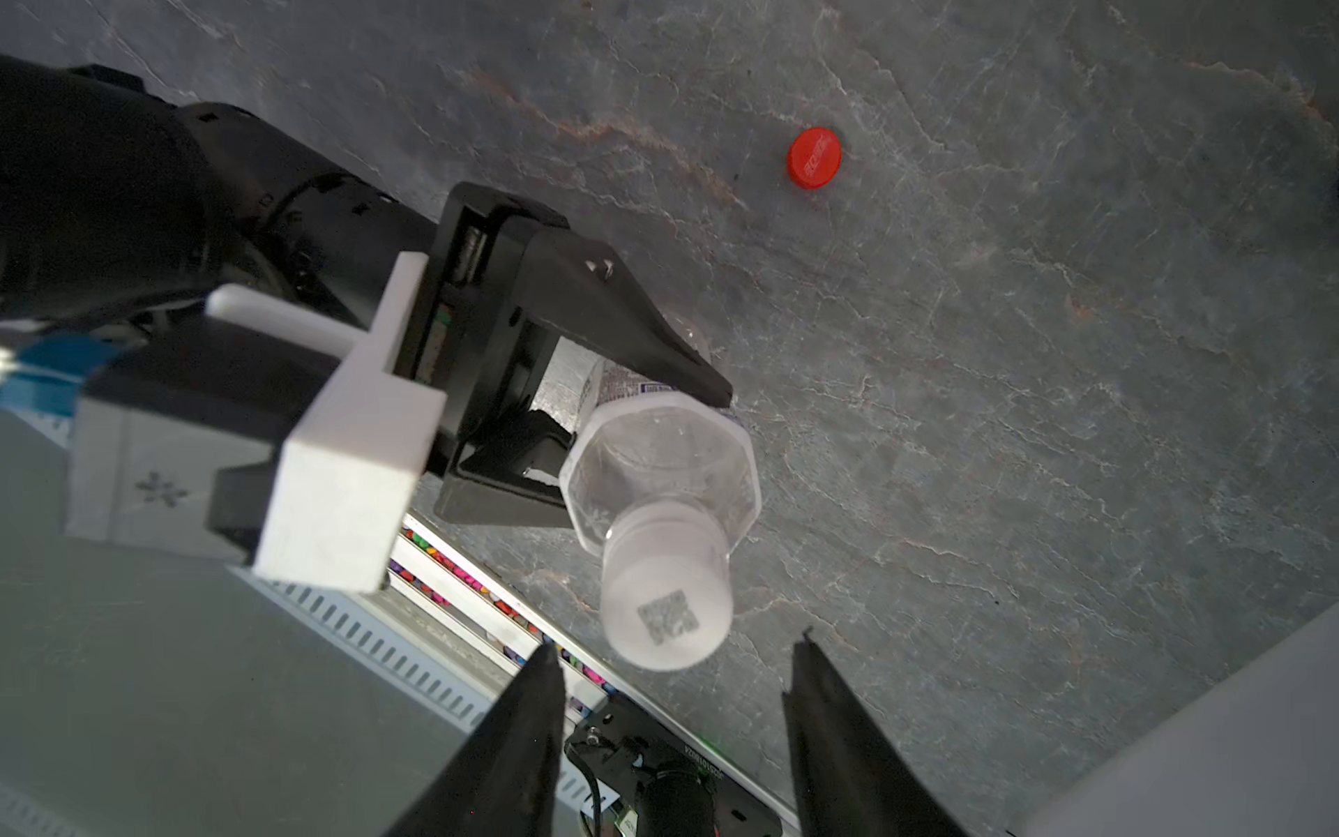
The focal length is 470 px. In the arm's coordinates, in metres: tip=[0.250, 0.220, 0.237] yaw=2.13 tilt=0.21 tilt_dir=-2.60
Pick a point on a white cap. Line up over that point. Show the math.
White cap: at (667, 602)
Where the gripper would land: (676, 638)
Gap right in the image ≈ -0.003 m
Gap up in the image ≈ 0.009 m
Image right, in the arm's axes = (cos(yaw), sin(yaw)) = (cos(2.13), sin(2.13)) = (-0.531, 0.848)
Image up, in the arm's axes = (-sin(yaw), cos(yaw)) = (-0.848, -0.531)
Move = gap right × image right + gap up × image up = -0.003 × (-0.531, 0.848) + 0.009 × (-0.848, -0.531) = (-0.006, -0.007) m
Target = tip + move = (0.250, 0.220) + (-0.006, -0.007) = (0.244, 0.213) m
Length of the move = √((-0.006)² + (-0.007)²) = 0.009 m
Lined up already (within 0.02 m)? 0.009 < 0.02, so yes
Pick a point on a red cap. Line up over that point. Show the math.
Red cap: at (816, 152)
Where the gripper would land: (676, 638)
Gap right in the image ≈ 0.078 m
Gap up in the image ≈ 0.136 m
Image right, in the arm's axes = (cos(yaw), sin(yaw)) = (cos(2.13), sin(2.13)) = (-0.531, 0.848)
Image up, in the arm's axes = (-sin(yaw), cos(yaw)) = (-0.848, -0.531)
Move = gap right × image right + gap up × image up = 0.078 × (-0.531, 0.848) + 0.136 × (-0.848, -0.531) = (-0.157, -0.006) m
Target = tip + move = (0.250, 0.220) + (-0.157, -0.006) = (0.093, 0.214) m
Length of the move = √((-0.157)² + (-0.006)²) = 0.157 m
Lined up already (within 0.02 m)? 0.157 ≥ 0.02, so no
